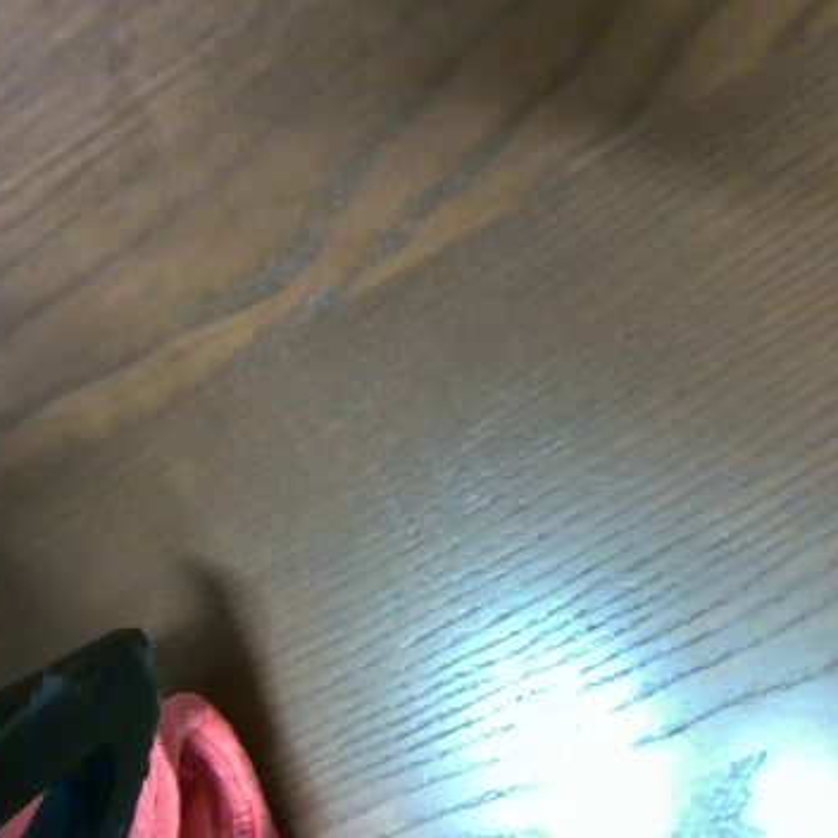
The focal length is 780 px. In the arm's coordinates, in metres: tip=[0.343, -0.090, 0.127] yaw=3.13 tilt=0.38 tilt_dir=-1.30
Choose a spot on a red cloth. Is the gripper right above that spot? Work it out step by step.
Red cloth: at (201, 793)
Going straight down, the gripper lands at: (585, 491)
Error right in the picture ≈ -0.122 m
Error up in the picture ≈ -0.099 m
Picture right, in the arm's axes = (cos(yaw), sin(yaw)) = (cos(3.13), sin(3.13)) = (-1.000, 0.012)
Picture up, in the arm's axes = (-sin(yaw), cos(yaw)) = (-0.012, -1.000)
Move = error right × picture right + error up × picture up = -0.122 × (-1.000, 0.012) + (-0.099) × (-0.012, -1.000) = (0.123, 0.098) m
Goal = tip + move = (0.343, -0.090) + (0.123, 0.098) = (0.466, 0.008) m
Length of the move = √(0.123² + 0.098²) = 0.157 m
Lined up (within 0.02 m)? 0.157 ≥ 0.02, so no
